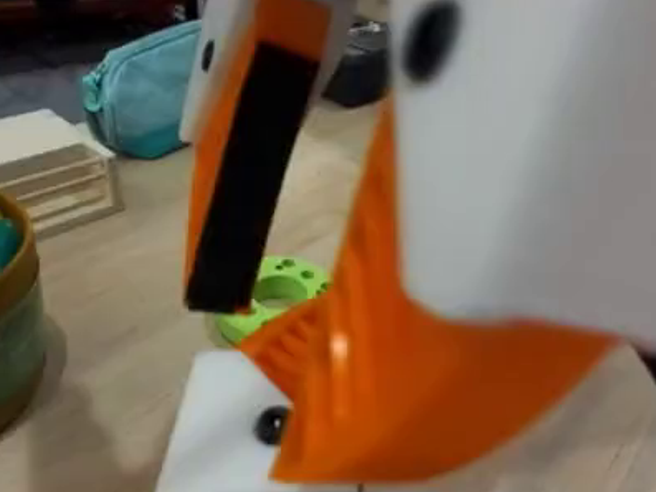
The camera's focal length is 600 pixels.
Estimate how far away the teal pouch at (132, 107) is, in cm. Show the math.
Actual size ≈ 11.2 cm
Endpoints: (124, 155), (144, 37)
Size in pixels = √((144 - 124)² + (155 - 37)²) = 120 px
Distance = focal length × actual size / size in pixels = 600 × 11.2 / 120 = 56.0 cm
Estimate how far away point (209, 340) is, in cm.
39.9
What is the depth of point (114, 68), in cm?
54.9
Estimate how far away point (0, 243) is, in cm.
29.8
